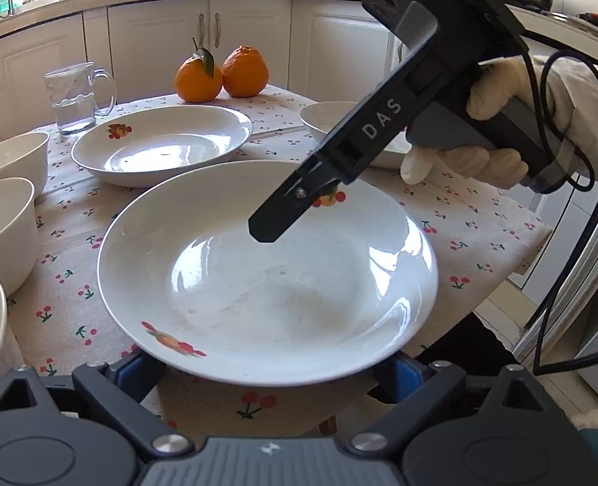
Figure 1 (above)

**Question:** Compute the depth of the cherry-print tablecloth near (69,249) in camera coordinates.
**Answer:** about 8.1 in

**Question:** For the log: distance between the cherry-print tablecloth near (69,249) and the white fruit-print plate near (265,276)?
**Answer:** about 5.8 in

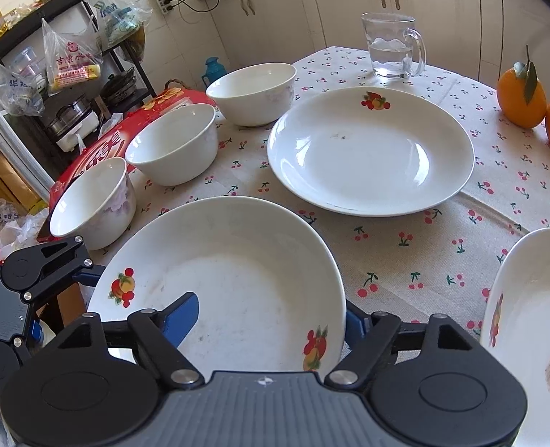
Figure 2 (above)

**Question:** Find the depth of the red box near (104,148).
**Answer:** about 19.8 in

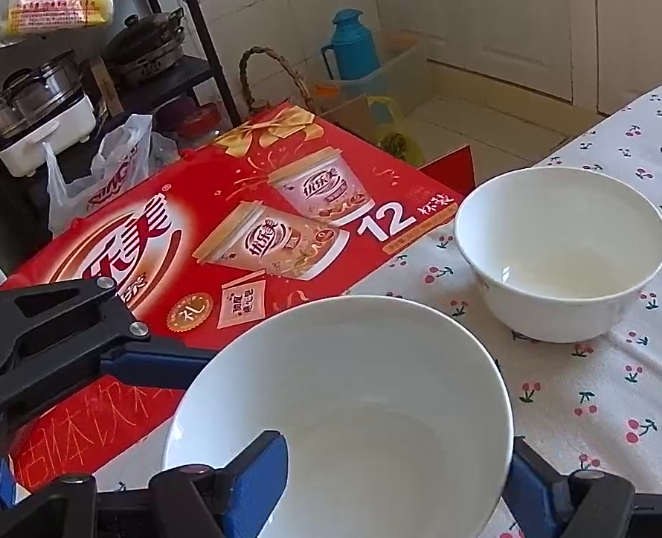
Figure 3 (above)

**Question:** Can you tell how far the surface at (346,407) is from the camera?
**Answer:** about 6.7 in

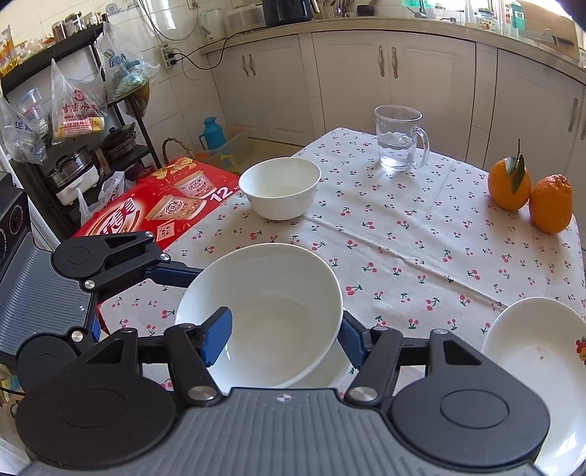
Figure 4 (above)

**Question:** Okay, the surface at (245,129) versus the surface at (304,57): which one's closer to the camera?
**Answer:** the surface at (304,57)

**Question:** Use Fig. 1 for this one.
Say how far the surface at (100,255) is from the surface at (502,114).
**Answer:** about 8.9 in

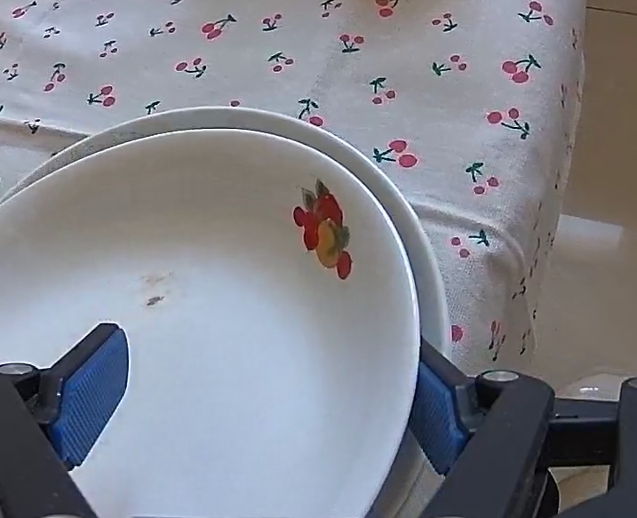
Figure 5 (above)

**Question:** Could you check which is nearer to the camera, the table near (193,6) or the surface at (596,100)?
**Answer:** the table near (193,6)

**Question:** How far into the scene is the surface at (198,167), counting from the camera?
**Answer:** about 7.5 in

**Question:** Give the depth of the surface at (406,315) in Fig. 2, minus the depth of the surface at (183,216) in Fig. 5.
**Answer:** -2.0 in

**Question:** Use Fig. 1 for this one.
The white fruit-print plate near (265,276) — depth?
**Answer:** about 7.5 in

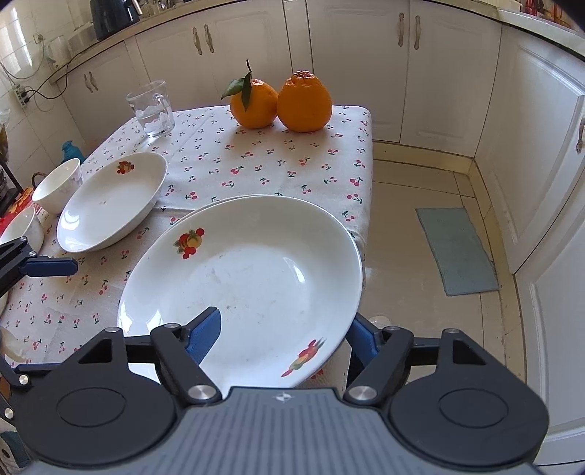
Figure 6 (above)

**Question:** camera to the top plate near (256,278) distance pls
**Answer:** about 7.9 in

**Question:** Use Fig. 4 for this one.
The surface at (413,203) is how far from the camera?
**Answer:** about 14.2 in

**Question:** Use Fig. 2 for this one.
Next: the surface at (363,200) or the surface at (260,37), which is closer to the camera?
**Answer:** the surface at (363,200)

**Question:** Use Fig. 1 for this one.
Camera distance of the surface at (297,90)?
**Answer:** about 55.7 in

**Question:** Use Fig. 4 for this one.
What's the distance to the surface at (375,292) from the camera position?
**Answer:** about 10.8 in

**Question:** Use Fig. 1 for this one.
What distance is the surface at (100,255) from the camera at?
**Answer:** about 5.8 in

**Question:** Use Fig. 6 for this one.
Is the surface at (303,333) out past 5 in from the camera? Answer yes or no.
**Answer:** yes

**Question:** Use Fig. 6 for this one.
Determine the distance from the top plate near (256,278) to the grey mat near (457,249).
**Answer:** about 35.9 in

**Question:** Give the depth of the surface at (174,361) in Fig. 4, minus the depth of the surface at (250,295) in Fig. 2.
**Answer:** -3.7 in

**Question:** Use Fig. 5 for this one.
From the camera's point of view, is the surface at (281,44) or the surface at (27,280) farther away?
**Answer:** the surface at (281,44)

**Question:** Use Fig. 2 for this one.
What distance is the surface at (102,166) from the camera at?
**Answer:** about 10.5 in

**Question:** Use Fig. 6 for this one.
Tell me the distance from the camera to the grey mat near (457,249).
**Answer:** about 33.1 in

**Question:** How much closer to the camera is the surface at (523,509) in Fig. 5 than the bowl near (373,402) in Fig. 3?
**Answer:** 4.0 in

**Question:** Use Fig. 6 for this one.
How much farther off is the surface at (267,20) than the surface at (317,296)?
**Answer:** about 23.4 in

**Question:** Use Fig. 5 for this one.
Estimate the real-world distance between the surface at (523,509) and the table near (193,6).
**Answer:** about 12.6 in

